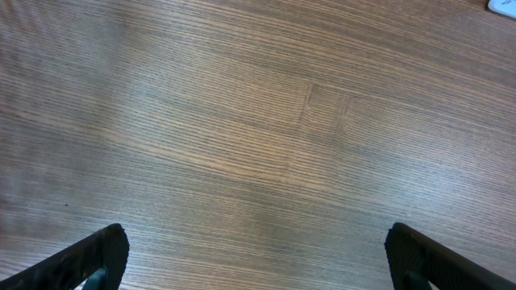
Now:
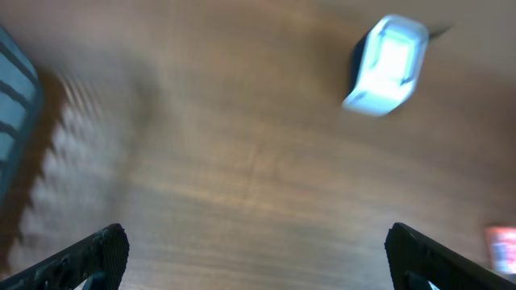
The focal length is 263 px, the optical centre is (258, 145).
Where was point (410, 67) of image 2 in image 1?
out of view
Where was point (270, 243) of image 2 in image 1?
[318, 236]
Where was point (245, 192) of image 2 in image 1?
[285, 160]
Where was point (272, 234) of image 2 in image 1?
[323, 223]
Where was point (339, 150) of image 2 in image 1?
[453, 92]
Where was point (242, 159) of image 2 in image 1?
[282, 106]
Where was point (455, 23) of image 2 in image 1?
out of view
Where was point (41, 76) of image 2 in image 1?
out of view
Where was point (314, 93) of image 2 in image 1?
out of view
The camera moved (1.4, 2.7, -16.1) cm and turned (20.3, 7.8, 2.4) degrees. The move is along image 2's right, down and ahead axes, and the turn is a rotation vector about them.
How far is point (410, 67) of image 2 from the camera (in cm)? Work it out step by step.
In image 1: out of view, so can't triangulate
Depth by eye ~ 40.8 cm
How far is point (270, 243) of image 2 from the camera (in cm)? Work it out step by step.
In image 1: (318, 236)
Lens distortion: small
Without the rotation = (318, 236) rotated by (-20.3, -7.8, -2.4) degrees = (296, 354)
Shift in y = 354 - 243 = 111 px
Pixels from centre = 354 - 145 = 209 px
Depth = (focal length * move down - pixels from centre * move ahead) / shift = (263 * 2.7 - 209 * (-16.1)) / 111 = (710.1 - (-3364.9)) / 111 = 4075 / 111 = 36.7 cm
